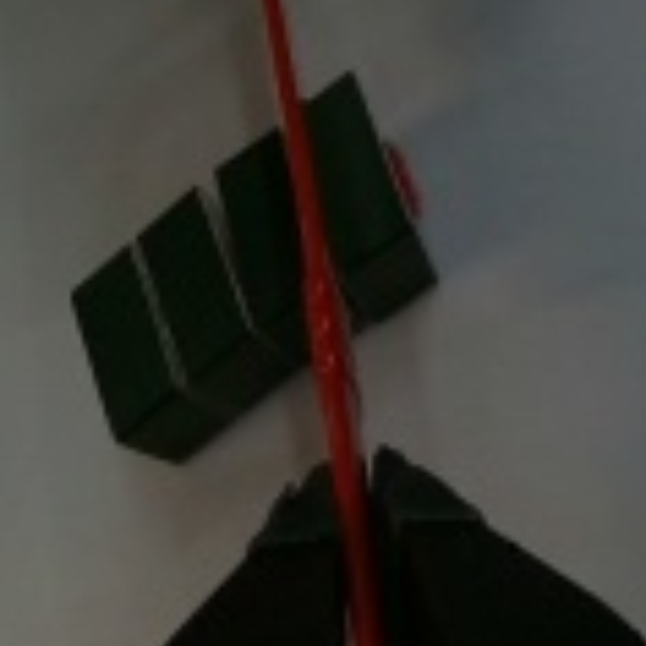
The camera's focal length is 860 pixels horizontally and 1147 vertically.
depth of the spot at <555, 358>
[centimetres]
~22.9cm
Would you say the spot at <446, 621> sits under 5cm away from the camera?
nope
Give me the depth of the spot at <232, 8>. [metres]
~0.283m
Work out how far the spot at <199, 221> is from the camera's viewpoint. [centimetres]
~22.8cm
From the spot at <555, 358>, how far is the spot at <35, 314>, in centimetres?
~16.7cm
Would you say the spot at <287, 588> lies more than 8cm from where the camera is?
yep
